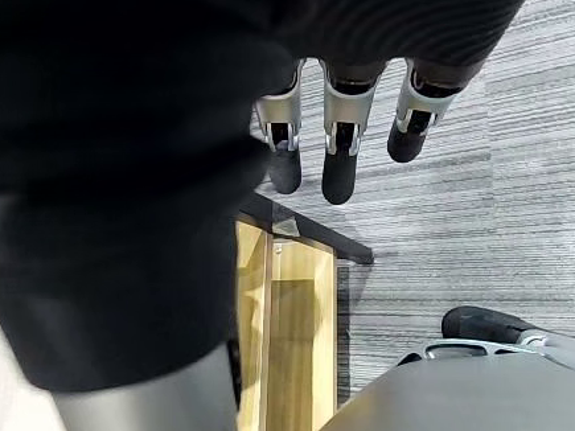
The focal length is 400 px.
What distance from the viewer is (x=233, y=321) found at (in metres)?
0.063

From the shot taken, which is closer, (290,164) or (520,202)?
(290,164)

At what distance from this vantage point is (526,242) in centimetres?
48.4

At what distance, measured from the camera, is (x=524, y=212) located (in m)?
0.491

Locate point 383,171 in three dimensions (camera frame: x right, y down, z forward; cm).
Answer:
(14.4, -6.6, 58.6)

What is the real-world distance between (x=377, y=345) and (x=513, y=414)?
1.571ft

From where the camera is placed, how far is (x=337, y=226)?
0.606 m

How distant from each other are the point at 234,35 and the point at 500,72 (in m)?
0.601

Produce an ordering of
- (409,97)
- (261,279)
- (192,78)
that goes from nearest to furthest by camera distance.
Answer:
(192,78) → (409,97) → (261,279)

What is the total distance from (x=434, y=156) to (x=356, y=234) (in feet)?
0.522

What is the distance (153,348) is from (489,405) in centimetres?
8.3

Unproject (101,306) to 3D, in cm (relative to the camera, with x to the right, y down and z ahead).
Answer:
(-2.2, 1.1, 4.9)

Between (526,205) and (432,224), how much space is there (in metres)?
0.118

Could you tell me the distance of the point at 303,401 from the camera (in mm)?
471

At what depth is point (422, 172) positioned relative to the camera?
1.830 feet

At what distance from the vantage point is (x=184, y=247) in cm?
5.1

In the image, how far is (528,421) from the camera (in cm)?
8.5

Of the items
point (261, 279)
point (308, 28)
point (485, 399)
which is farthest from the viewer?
point (261, 279)

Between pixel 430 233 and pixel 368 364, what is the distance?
199 mm

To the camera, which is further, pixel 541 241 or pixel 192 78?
pixel 541 241

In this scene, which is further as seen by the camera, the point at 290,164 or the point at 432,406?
the point at 290,164

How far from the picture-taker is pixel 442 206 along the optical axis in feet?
1.761

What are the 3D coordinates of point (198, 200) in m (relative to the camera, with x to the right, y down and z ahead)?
(-0.011, -0.002, 0.051)
